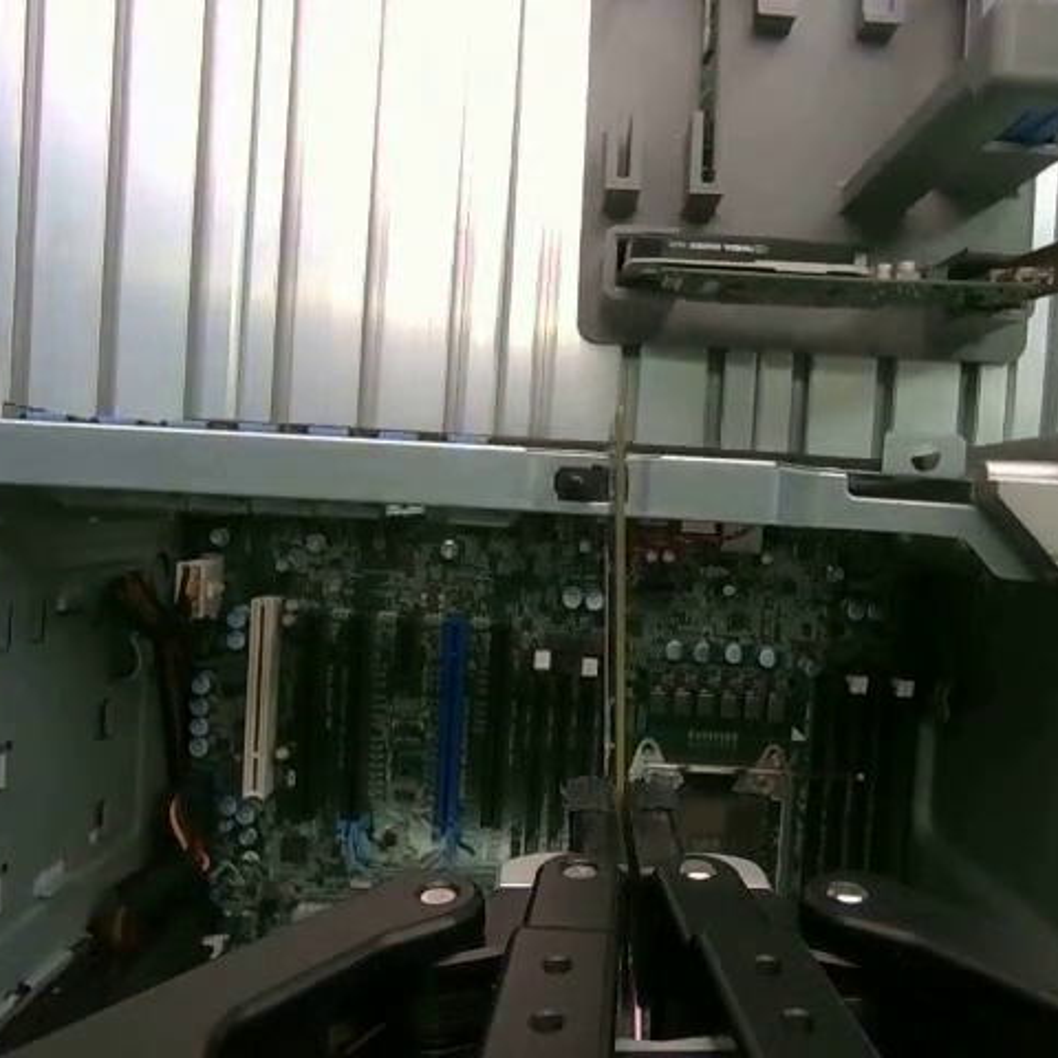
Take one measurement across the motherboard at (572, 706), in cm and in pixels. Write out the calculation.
Real span ≈ 31.3 cm
Opposite edges: (188, 731), (912, 684)
Span in pixels = √((912 − 188)² + (731 − 684)²) = 726 px
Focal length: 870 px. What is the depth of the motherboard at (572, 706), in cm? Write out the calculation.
Distance = focal length × real span ÷ span in pixels = 870 × 31.3 ÷ 726 = 37.5 cm
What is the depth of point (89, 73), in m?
0.384
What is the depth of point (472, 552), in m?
0.383
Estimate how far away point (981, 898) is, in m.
0.330
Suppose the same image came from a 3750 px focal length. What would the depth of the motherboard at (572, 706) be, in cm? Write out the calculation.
Distance = focal length × real span ÷ span in pixels = 3750 × 31.3 ÷ 726 = 161.7 cm
